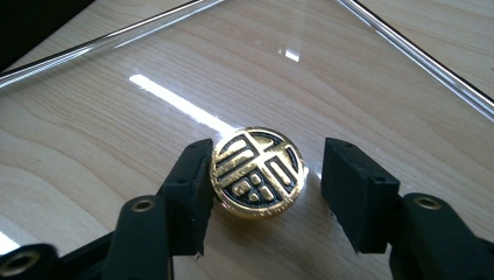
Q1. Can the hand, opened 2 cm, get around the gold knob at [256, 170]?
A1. no

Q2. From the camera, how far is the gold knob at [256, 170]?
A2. It's about 85 mm away.

